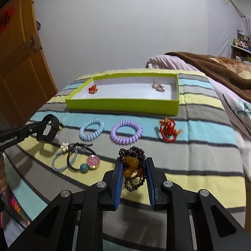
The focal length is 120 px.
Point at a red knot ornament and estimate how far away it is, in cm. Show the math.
Location: (168, 130)
Edge pixels: (165, 118), (174, 141)
Apparent size = sqrt((174 - 165)^2 + (141 - 118)^2) = 25 px
True size: about 3.9 cm
Depth = focal length * true size / apparent size = 120 * 3.9 / 25 = 18.7 cm
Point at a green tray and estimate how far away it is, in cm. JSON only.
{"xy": [122, 106], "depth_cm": 24.0}
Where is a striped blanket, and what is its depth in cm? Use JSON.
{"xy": [202, 148], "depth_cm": 15.9}
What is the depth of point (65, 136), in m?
0.223
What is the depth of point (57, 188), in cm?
14.1
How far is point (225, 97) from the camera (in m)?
0.321
